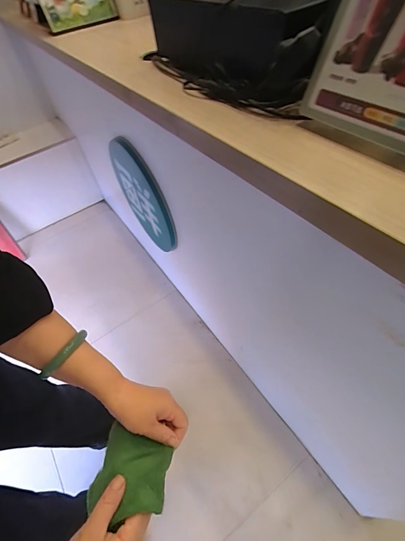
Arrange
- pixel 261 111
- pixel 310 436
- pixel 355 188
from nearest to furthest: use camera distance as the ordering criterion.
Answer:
pixel 355 188 < pixel 261 111 < pixel 310 436

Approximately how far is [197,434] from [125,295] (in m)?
0.64

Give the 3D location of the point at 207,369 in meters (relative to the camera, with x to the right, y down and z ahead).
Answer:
(0.019, 0.368, 1.050)

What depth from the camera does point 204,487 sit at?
0.83 meters

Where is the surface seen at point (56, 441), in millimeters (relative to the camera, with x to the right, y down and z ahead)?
(-343, 401, 662)

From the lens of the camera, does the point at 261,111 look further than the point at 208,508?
No

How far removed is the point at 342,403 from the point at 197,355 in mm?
504

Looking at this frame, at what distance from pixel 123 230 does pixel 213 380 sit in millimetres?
898

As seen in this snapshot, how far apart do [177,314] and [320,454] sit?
2.227 ft

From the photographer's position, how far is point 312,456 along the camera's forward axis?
2.749ft

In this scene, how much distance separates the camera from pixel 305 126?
1.099ft

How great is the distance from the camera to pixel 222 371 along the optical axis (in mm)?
1044

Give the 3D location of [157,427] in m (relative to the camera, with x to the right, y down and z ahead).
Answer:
(-0.057, 0.200, 0.358)

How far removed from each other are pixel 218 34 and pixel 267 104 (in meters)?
0.14

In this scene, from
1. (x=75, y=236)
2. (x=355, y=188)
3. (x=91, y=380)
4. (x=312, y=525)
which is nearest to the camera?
(x=355, y=188)

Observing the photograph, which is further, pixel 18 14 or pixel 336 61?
pixel 18 14

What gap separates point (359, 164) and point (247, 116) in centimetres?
16.8

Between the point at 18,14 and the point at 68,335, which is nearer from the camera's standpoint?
the point at 68,335

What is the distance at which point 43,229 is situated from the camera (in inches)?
59.99

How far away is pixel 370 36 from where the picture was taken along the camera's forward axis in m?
0.26

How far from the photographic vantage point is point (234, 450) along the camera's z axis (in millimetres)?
893

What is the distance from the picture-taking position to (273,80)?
33.6 centimetres

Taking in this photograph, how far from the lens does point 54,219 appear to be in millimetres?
1536
